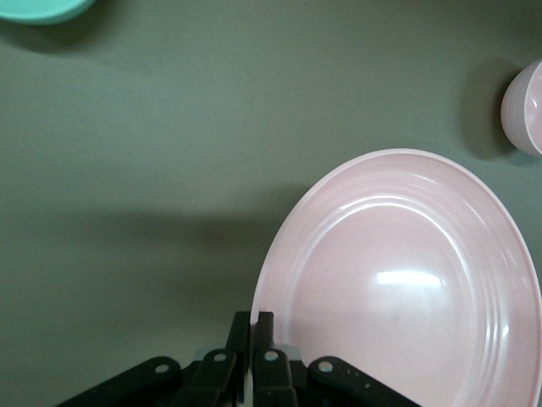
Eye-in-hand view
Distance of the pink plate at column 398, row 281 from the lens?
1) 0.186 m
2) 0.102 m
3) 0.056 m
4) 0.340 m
1
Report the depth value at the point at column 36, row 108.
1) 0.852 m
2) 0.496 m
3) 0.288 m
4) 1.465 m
3
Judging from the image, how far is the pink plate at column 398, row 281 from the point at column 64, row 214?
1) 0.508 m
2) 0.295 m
2
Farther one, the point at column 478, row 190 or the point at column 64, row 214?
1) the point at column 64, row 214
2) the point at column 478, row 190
1
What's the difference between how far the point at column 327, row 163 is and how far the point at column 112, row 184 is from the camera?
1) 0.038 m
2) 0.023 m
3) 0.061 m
3
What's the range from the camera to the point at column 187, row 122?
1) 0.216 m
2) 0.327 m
2
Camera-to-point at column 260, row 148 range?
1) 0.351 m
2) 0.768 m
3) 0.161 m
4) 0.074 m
1
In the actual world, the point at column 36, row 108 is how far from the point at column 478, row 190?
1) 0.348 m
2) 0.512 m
1
